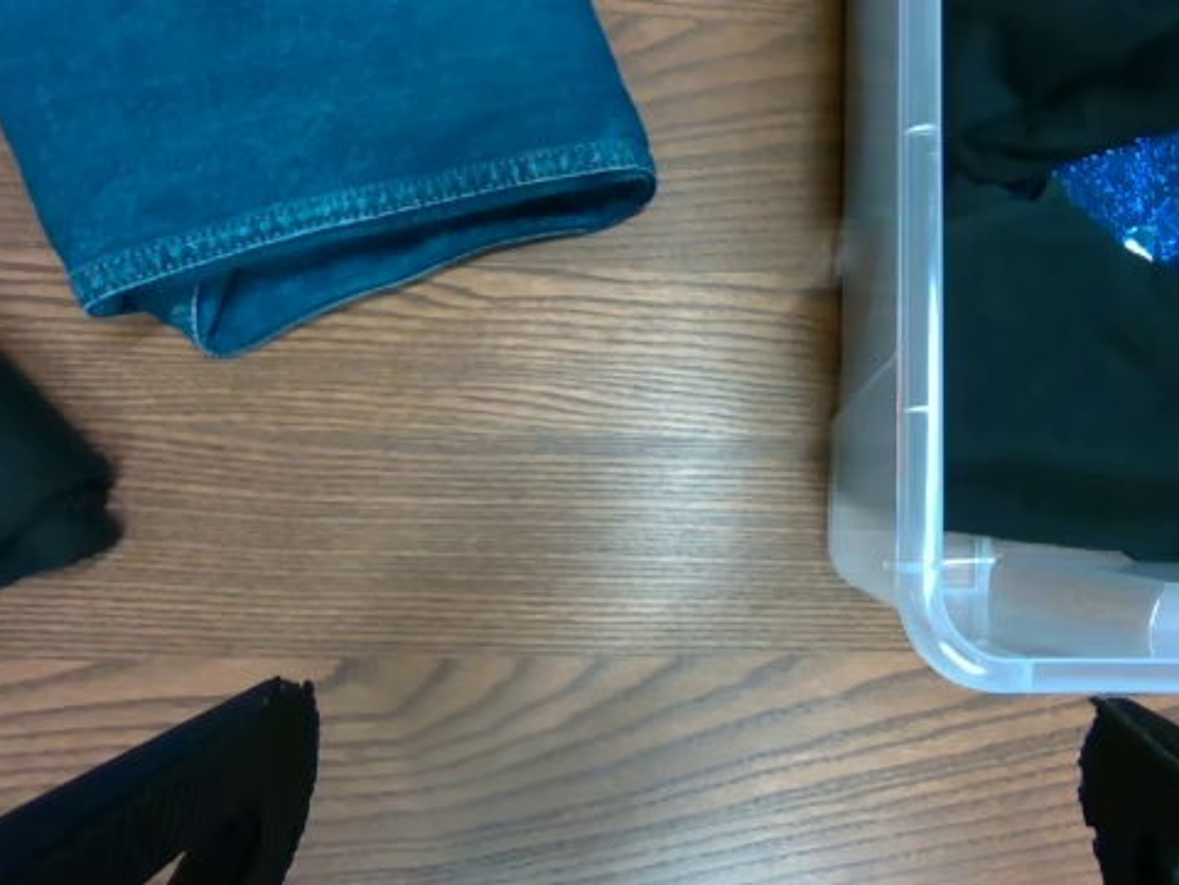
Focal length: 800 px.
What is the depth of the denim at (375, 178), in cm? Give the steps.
Actual span ≈ 22.0 cm
Edges: (25, 178), (654, 178)
Apparent span = 654 - 25 = 629 px
Depth = focal length · actual span / apparent span = 800 · 22.0 / 629 = 28.0 cm
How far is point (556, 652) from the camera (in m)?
0.324
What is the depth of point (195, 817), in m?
0.074
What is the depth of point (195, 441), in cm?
31.5
